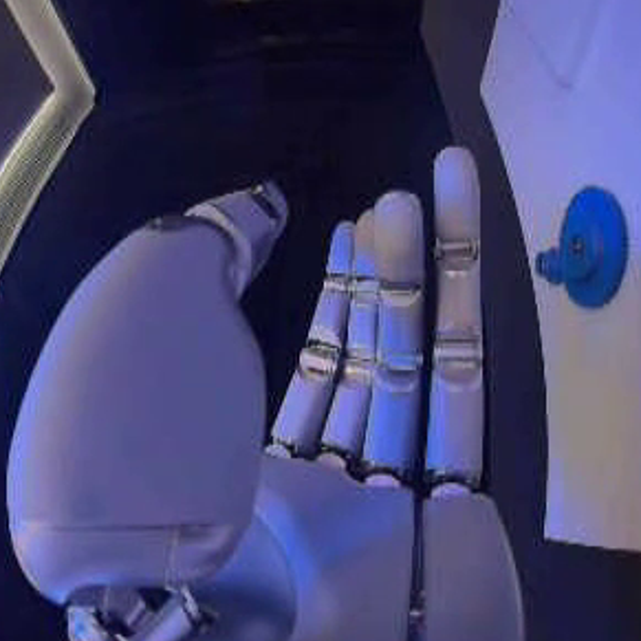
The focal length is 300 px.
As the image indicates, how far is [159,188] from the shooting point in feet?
2.192

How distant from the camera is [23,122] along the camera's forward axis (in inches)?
25.64

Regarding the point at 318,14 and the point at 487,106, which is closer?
the point at 487,106

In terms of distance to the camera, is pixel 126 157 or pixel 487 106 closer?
pixel 487 106

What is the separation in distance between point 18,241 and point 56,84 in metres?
0.553

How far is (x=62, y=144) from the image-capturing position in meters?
0.800

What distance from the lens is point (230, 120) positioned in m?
0.704

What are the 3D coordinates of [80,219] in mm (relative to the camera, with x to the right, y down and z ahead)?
(-717, -238, 683)

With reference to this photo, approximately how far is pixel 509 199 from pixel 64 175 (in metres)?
1.266

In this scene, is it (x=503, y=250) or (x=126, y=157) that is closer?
(x=503, y=250)

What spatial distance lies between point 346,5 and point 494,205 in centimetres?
70.3

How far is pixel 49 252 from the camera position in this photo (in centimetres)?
66.7

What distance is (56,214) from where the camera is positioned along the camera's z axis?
0.709 metres

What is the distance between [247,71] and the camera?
759 mm

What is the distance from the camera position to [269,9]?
2.314 ft

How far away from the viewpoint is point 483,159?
367mm

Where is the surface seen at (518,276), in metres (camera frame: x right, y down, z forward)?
(0.212, -0.032, 0.287)

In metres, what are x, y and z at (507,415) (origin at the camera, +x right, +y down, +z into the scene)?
(0.208, 0.085, 0.299)

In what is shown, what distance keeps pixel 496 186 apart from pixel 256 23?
2.756ft

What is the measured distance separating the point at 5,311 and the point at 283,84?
3.589 ft

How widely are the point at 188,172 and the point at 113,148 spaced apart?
0.380 metres
